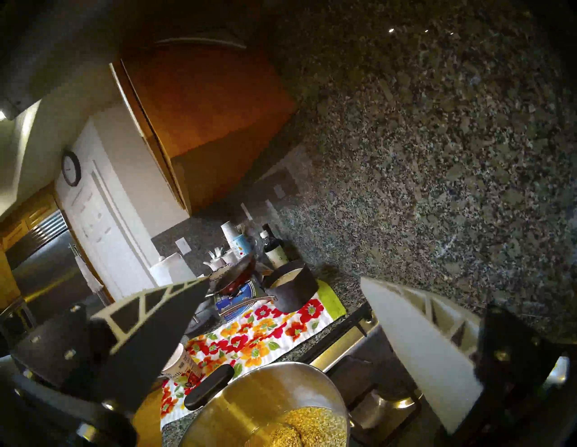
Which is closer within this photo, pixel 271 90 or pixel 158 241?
pixel 271 90

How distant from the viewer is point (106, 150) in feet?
4.554

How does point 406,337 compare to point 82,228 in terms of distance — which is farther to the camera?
point 82,228

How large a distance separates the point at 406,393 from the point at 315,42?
0.545 metres

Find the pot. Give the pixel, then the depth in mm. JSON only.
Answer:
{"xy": [265, 399], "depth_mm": 273}

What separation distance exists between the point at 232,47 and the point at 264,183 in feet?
1.627

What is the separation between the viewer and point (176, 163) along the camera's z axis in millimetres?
391

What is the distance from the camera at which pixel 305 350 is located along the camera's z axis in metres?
0.452

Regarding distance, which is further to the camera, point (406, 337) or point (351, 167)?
point (351, 167)

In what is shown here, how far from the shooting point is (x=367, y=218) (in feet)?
1.486

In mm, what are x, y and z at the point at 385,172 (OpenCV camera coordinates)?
(169, -82, 356)

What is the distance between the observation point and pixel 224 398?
25.7 centimetres

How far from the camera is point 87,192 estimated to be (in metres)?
1.562

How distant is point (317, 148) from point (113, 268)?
211.0 centimetres

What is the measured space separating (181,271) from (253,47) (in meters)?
0.893

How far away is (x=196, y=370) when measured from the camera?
516 millimetres

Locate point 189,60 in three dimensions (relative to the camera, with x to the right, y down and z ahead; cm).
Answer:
(-18.1, -30.7, 37.1)

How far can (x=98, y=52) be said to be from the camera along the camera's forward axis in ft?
0.893
